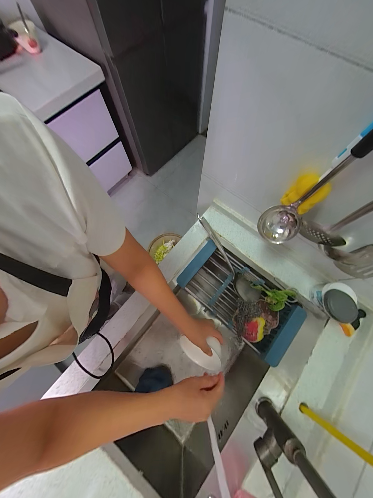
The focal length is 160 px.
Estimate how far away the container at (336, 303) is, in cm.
45.2
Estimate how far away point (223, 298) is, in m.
0.50
